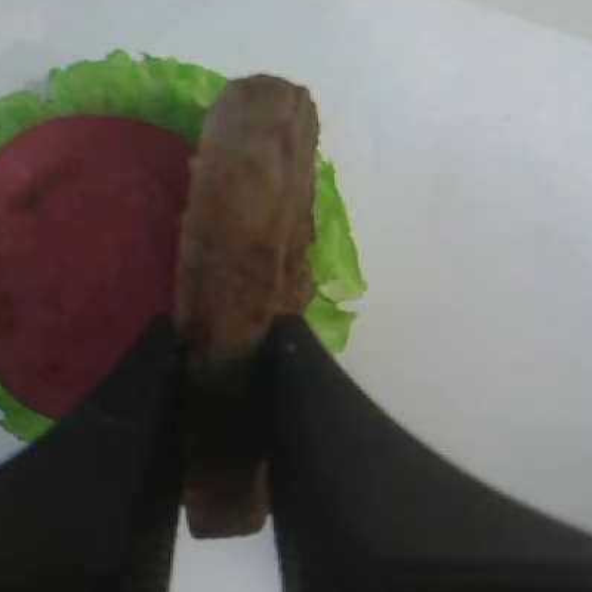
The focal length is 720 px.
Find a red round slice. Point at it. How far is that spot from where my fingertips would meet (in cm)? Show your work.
Where the fingertips would meet: pixel (229, 421), depth ≈ 11.9 cm
Red round slice: pixel (64, 240), depth ≈ 18.4 cm
Forward = object depth - fingertip depth = 18.4 - 11.9 = 6.5 cm
Right of the fingertips ≈ -4.2 cm
Down from the fingertips ≈ -2.8 cm
Distance = √(forward² + right² + down²) = √(6.5² + (-4.2)² + (-2.8)²) = 8.2 cm
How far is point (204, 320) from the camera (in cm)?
10.8
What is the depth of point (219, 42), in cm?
21.2
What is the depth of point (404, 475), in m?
0.070
